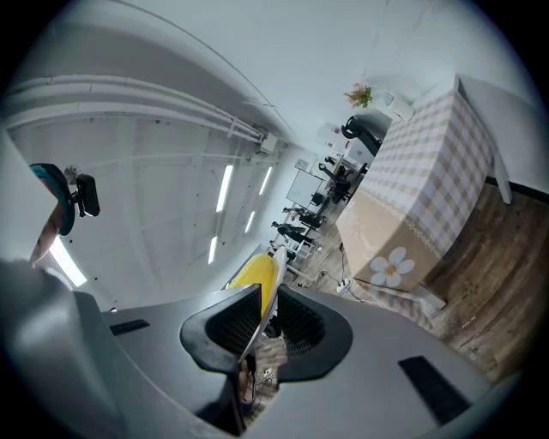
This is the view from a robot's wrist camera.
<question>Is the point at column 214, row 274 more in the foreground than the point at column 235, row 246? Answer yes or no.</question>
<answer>Yes</answer>
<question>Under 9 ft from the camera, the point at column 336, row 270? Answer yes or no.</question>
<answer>Yes</answer>
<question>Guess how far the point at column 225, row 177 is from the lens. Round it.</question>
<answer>Approx. 8 ft</answer>
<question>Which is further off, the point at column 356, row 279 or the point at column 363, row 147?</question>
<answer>The point at column 363, row 147</answer>
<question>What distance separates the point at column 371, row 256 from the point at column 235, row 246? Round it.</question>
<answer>Approx. 18 ft</answer>
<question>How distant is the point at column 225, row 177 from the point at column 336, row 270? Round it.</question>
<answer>Approx. 9 ft</answer>
